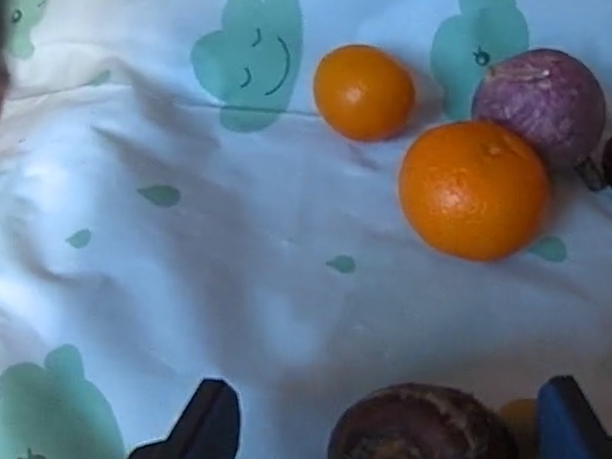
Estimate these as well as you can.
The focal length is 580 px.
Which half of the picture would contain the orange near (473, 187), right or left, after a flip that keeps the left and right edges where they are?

right

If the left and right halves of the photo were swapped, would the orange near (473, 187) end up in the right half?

no

